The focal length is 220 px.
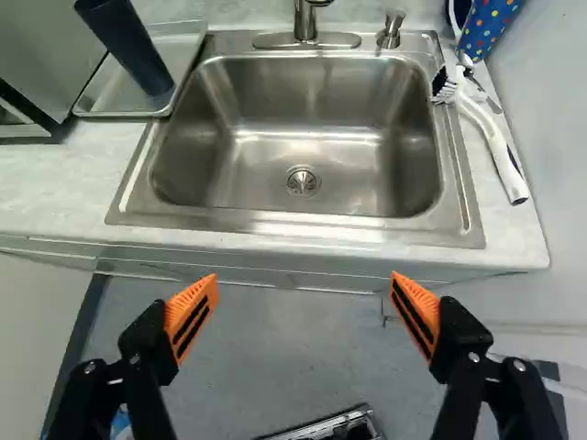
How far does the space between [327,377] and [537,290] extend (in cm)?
95.7

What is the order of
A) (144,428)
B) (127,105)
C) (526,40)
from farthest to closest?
(127,105) > (526,40) > (144,428)

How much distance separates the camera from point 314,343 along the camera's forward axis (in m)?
1.09

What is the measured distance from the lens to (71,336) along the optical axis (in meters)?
1.06

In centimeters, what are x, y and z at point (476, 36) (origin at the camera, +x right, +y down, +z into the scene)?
(35.3, -39.2, 42.7)

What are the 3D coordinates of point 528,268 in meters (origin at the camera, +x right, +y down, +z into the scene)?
(0.345, 0.058, 0.327)

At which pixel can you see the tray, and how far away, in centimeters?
[105, 87], 51.3 centimeters

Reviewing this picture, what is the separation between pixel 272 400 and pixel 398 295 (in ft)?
3.78

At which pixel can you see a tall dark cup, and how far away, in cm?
[125, 46], 39.5 cm

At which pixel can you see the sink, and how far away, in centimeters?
(302,224), 36.4 centimeters

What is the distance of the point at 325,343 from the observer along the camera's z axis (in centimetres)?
109.3

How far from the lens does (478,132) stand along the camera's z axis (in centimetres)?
40.8

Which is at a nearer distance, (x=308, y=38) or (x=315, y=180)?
(x=308, y=38)

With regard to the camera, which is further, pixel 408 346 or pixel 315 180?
pixel 408 346

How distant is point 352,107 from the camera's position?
619 millimetres

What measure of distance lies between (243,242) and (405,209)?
357mm

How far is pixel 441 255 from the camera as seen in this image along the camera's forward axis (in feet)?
1.10

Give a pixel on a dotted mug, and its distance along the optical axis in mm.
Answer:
(491, 27), 403 mm

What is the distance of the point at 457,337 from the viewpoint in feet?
0.36

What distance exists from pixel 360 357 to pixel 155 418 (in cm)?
117.7

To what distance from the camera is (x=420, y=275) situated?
0.45 m
